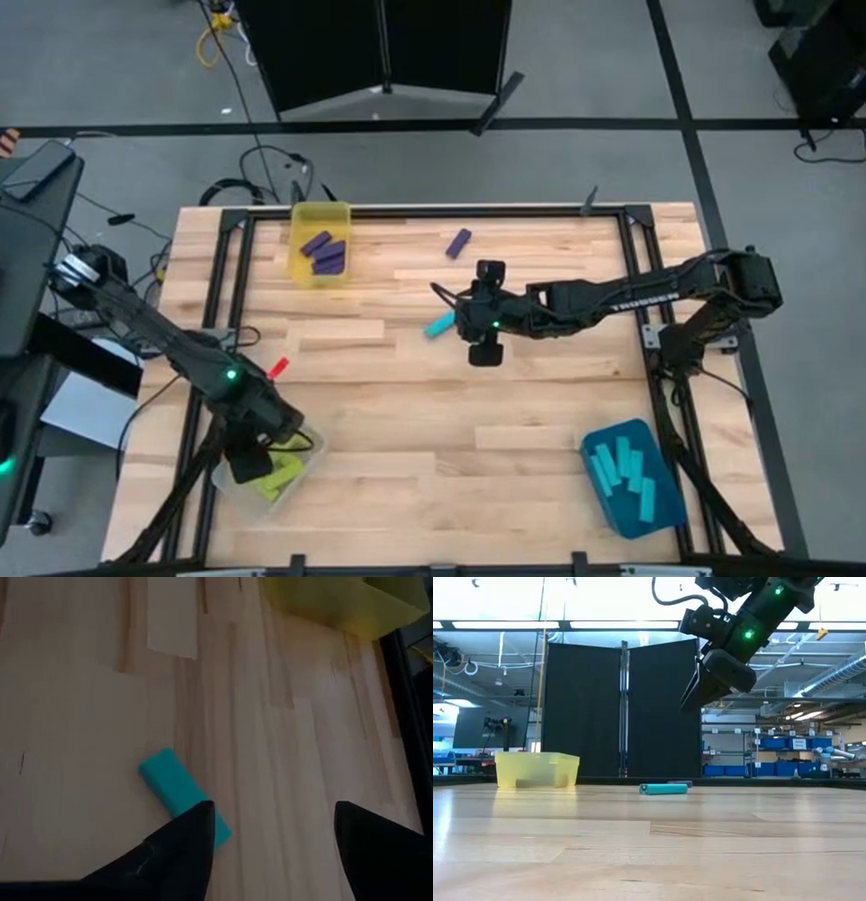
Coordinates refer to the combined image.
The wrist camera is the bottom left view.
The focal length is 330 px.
Q: Estimate how far the cyan block near x=183, y=795 sits to the left or right of the gripper tips. (in inches)
A: 2 inches left
Q: Ignoring left-right and up-down, how far ahead of the fingers along the approach axis is the cyan block near x=183, y=795 in inches?
A: 4 inches
